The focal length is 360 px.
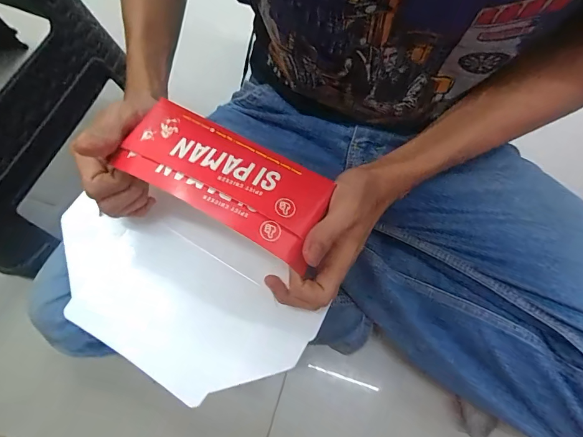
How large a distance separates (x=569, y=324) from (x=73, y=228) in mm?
459

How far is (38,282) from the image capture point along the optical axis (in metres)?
0.380

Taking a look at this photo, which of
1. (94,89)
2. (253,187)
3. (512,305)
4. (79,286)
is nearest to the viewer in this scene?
(253,187)

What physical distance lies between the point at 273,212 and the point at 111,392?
0.404m

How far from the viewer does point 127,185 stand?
31.5 centimetres

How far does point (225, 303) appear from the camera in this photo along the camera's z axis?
0.357 m

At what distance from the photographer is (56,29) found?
416mm

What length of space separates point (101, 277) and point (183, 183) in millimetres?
156

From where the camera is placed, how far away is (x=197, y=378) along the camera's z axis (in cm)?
32.7

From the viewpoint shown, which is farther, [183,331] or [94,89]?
[94,89]

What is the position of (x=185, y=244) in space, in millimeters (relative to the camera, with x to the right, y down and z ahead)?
(-111, 27, 373)

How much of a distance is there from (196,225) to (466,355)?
0.300 metres

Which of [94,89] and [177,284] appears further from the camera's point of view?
[94,89]

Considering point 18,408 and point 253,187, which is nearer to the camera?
point 253,187

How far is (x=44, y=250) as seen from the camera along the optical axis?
0.494m

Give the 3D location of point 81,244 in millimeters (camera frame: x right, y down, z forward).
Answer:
(-213, 26, 361)

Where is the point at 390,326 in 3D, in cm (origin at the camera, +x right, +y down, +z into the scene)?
(10.7, 11.7, 38.4)

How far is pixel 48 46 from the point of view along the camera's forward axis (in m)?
0.411

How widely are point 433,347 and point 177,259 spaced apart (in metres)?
0.276

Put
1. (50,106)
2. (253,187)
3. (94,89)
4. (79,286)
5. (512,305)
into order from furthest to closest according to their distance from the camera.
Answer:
(94,89) > (50,106) > (79,286) > (512,305) > (253,187)

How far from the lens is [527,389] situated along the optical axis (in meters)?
0.303

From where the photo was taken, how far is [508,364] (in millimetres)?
315

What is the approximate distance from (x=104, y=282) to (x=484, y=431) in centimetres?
42.8
